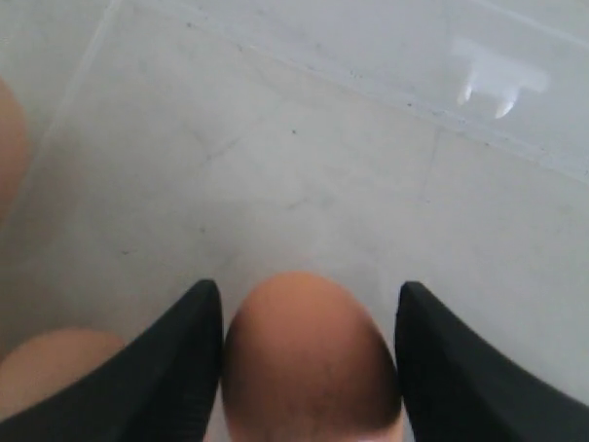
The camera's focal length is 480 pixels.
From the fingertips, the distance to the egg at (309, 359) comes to 1.8 cm.
